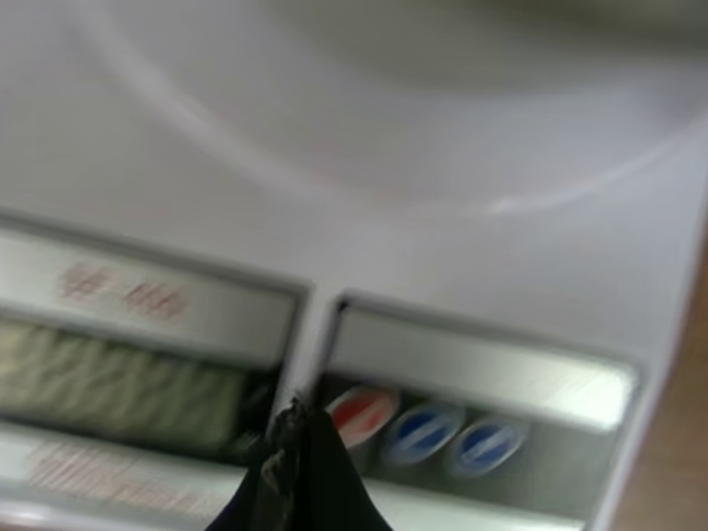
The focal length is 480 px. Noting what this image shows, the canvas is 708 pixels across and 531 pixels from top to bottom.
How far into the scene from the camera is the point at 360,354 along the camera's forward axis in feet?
0.316

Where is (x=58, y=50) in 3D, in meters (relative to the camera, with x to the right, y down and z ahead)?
(-0.054, -0.039, 0.082)

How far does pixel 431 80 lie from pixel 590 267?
0.164 ft

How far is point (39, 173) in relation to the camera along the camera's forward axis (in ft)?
0.272

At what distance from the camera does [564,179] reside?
9.9cm

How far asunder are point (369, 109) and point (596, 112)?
0.153 ft

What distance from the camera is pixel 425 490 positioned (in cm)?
10.3

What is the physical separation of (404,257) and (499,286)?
0.067 feet

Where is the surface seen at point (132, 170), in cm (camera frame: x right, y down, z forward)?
(-4.1, -1.8, 8.5)

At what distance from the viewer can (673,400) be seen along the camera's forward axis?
0.133 meters

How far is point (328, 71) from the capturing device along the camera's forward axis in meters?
0.090

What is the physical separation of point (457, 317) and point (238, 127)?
57 millimetres

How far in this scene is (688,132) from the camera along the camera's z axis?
0.104 meters

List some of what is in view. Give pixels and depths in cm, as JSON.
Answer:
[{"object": "grey display", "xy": [106, 385], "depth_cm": 9.0}, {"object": "scale", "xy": [282, 192], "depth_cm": 9.0}, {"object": "red button", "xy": [360, 416], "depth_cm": 9.8}]

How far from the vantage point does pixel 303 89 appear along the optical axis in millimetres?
89

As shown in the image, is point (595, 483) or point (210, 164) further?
point (595, 483)
